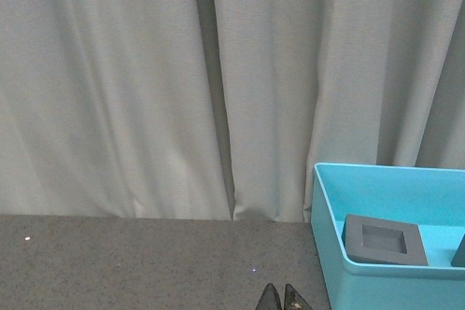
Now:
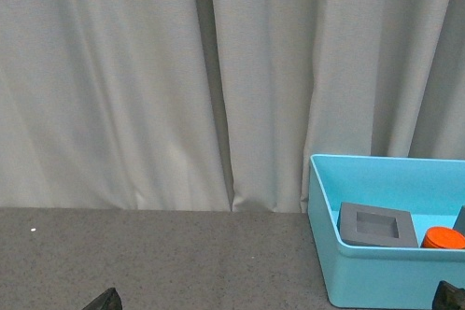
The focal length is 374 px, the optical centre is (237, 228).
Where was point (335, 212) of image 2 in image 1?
[340, 223]
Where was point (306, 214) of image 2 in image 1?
[309, 223]
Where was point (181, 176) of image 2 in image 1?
[181, 184]
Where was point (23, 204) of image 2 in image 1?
[18, 211]
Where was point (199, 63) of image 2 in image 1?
[200, 69]
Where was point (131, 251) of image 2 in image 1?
[128, 262]
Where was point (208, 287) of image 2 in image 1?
[208, 301]
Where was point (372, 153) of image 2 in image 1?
[378, 162]
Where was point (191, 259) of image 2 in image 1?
[190, 271]
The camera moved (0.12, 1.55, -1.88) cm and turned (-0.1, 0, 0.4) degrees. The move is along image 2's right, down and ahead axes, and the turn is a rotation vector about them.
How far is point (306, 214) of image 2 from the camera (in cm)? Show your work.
Same point in image 1: (309, 223)
Lens distortion: small
With the camera's turn undone = (309, 223) rotated by (0.1, 0, -0.4) degrees = (309, 222)
Parallax in y = 222 - 214 = 8 px, too small to triangulate
Depth ≈ 64.8 cm
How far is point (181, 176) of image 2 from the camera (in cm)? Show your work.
Same point in image 1: (181, 184)
Lens distortion: small
With the camera's turn undone = (181, 184) rotated by (0.1, 0, -0.4) degrees = (181, 184)
Parallax in y = 184 - 176 = 8 px, too small to triangulate
Depth ≈ 62.0 cm
